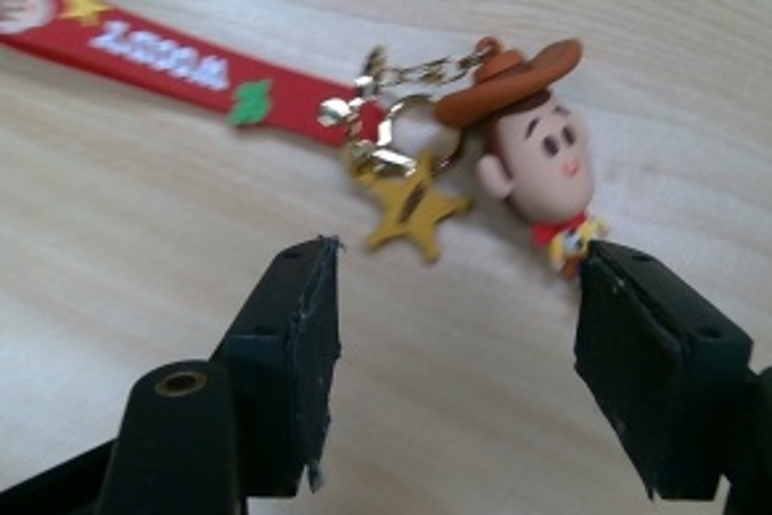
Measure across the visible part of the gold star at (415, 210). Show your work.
Actual span ~ 2.3 cm
Edges: (405, 179), (432, 259)
Apparent span = sqrt((432 - 405)**2 + (259 - 179)**2) = 84 px
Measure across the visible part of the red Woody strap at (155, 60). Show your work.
Actual span ~ 1.7 cm
Edges: (146, 87), (167, 27)
Apparent span = sqrt((167 - 146)**2 + (87 - 27)**2) = 64 px
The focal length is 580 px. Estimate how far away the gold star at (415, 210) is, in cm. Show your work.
Depth = focal length * actual span / apparent span = 580 * 2.3 / 84 = 15.9 cm
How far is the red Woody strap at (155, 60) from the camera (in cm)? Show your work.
Depth = focal length * actual span / apparent span = 580 * 1.7 / 64 = 15.4 cm
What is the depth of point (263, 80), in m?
0.155
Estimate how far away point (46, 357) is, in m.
0.147
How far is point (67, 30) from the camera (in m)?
0.143
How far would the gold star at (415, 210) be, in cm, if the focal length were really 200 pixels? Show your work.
Depth = focal length * actual span / apparent span = 200 * 2.3 / 84 = 5.5 cm
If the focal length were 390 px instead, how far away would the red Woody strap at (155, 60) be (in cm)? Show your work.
Depth = focal length * actual span / apparent span = 390 * 1.7 / 64 = 10.4 cm
